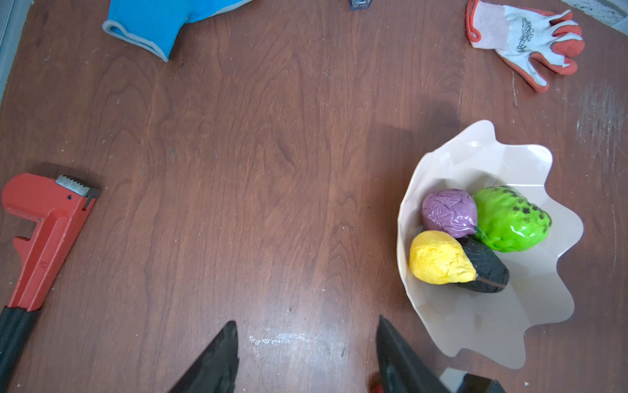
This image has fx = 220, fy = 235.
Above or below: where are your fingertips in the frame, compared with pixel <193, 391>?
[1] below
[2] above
2
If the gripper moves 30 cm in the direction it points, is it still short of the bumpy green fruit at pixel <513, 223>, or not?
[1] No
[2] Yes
1
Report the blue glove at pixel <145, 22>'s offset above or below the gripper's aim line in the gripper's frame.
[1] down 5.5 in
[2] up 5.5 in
2
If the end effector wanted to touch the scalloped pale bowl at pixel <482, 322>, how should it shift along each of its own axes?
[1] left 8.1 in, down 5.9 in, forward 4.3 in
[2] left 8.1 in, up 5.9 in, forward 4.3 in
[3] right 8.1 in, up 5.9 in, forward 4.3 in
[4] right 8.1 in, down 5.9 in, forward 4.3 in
4
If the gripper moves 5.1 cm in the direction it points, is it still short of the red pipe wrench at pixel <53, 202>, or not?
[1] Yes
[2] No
1
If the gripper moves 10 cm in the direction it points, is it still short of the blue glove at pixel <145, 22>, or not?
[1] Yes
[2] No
1
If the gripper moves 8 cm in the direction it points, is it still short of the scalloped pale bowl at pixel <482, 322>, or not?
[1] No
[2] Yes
2
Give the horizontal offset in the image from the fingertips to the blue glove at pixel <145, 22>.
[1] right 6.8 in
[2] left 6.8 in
2
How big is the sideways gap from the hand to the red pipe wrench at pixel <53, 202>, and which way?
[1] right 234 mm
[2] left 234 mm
2
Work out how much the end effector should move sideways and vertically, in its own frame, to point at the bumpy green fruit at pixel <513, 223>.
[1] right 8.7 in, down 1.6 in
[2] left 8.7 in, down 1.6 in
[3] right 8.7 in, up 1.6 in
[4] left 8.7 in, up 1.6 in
1
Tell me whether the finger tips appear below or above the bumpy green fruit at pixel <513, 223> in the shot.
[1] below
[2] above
1
